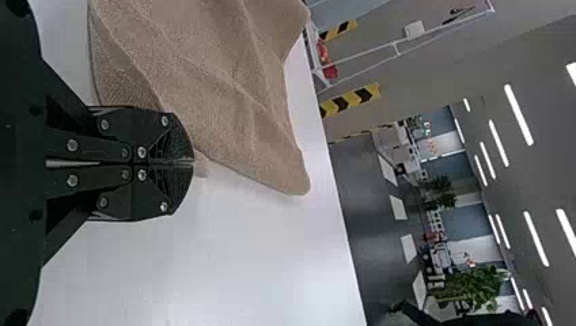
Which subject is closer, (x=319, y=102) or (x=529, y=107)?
(x=319, y=102)

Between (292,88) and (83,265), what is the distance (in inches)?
18.39

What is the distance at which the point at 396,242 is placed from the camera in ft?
18.252

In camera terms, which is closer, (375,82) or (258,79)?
(258,79)

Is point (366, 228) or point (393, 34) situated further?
point (366, 228)

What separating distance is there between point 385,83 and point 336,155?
1595mm

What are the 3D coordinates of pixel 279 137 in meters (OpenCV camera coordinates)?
(-0.018, -0.032, 0.395)

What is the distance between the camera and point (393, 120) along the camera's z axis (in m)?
2.810

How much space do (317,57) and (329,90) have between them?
0.955 ft

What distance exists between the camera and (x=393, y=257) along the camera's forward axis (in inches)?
194.68

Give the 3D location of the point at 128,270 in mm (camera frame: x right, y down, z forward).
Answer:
(-114, 76, 203)

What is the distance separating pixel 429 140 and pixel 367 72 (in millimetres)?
10232

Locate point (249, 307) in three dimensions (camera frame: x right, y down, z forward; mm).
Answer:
(-44, 148, 297)

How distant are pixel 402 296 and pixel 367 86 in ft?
12.704

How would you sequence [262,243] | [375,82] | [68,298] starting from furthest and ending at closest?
1. [375,82]
2. [262,243]
3. [68,298]

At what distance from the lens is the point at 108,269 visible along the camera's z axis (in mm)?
192

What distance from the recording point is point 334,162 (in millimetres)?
3578

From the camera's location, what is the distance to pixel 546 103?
4.222m

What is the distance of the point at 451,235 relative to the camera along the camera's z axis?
466.09 inches

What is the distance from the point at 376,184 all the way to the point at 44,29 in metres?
5.616

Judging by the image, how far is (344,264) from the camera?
550 mm

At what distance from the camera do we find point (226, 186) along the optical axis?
12.60 inches

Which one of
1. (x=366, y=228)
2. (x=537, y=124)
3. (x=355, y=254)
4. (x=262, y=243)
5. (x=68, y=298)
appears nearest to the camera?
(x=68, y=298)
